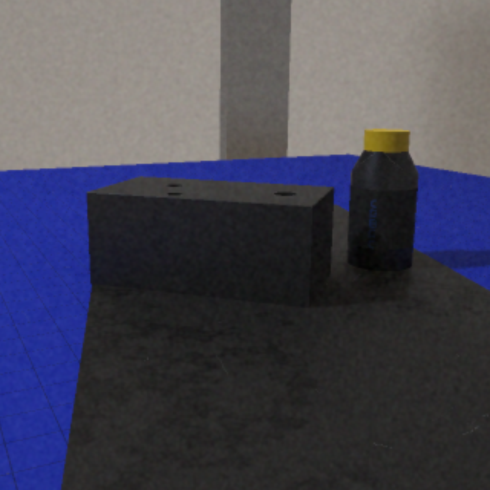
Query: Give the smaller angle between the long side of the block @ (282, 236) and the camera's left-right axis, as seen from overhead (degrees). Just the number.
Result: 17
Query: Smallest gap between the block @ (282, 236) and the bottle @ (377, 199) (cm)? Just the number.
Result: 2.4
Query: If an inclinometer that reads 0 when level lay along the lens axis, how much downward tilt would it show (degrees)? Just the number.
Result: 14
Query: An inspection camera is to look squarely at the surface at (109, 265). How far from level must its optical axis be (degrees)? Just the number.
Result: 0
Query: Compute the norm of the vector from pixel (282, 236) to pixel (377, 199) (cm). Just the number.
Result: 9.8
